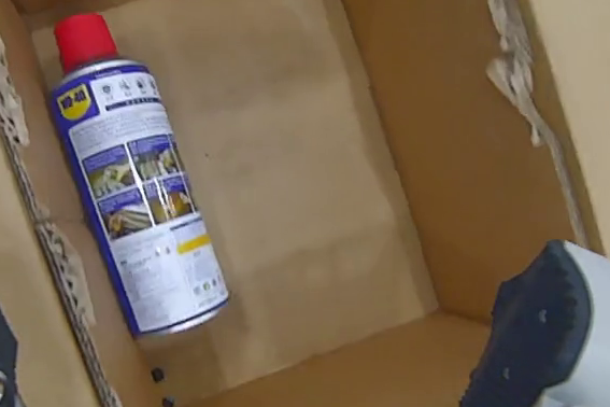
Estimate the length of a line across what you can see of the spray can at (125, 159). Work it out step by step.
True span ≈ 19.5 cm
Opposite edges: (75, 15), (185, 330)
Span in pixels = √((185 - 75)² + (330 - 15)²) = 334 px
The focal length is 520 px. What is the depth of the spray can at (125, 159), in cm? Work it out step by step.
Depth = focal length × true span / span in pixels = 520 × 19.5 / 334 = 30.4 cm
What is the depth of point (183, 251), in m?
0.295
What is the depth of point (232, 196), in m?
0.361
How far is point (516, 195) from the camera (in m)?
0.270
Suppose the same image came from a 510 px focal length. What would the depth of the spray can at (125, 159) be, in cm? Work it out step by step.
Depth = focal length × true span / span in pixels = 510 × 19.5 / 334 = 29.8 cm
